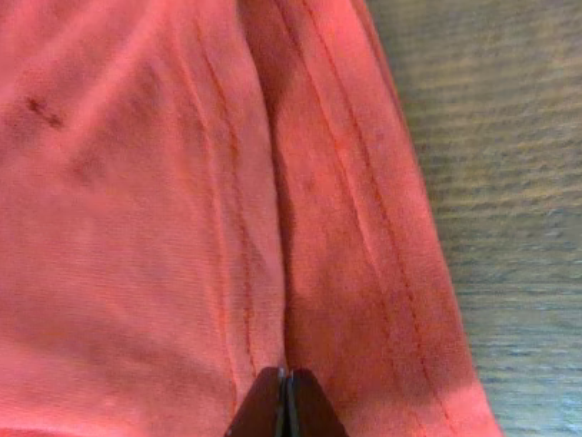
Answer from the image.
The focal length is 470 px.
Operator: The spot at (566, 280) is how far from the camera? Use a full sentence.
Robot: In this image, the depth of the spot at (566, 280) is roughly 9.4 centimeters.
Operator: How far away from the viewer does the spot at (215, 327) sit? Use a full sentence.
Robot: The distance between the camera and the spot at (215, 327) comes out to 11.1 centimeters.
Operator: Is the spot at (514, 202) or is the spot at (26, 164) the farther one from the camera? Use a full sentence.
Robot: Of the spot at (514, 202) and the spot at (26, 164), the one farther from the camera is the spot at (26, 164).
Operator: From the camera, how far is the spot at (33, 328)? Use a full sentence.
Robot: The spot at (33, 328) lies at roughly 12.5 centimeters from the camera.
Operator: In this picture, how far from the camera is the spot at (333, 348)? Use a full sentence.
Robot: From the viewpoint of this photo, the spot at (333, 348) is 10.4 centimeters away.
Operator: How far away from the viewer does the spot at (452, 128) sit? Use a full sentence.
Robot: Looking through the camera, the spot at (452, 128) is about 9.9 centimeters away.
